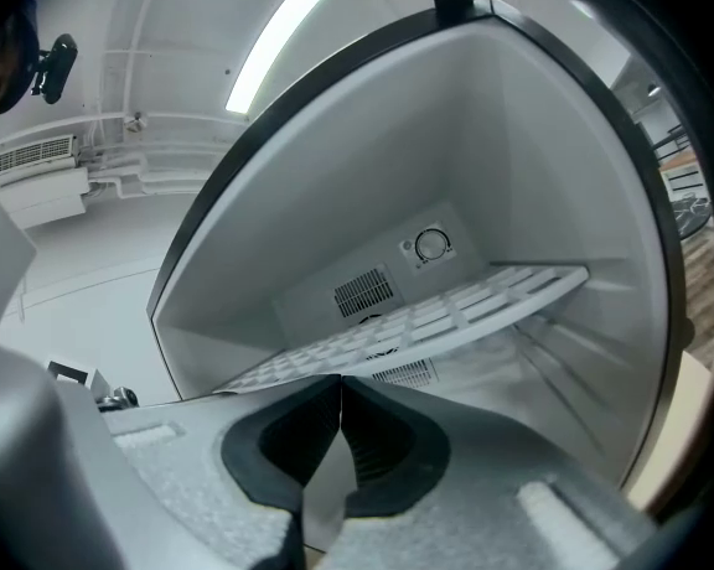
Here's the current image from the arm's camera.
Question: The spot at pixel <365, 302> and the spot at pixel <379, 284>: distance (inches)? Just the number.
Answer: 1.5

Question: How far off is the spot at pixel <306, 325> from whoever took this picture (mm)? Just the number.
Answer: 321

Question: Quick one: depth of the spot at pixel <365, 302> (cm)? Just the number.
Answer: 28.1

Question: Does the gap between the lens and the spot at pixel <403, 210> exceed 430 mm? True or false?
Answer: False

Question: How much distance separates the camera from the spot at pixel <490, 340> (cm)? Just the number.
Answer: 22.2

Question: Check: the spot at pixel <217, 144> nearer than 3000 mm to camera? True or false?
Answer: True

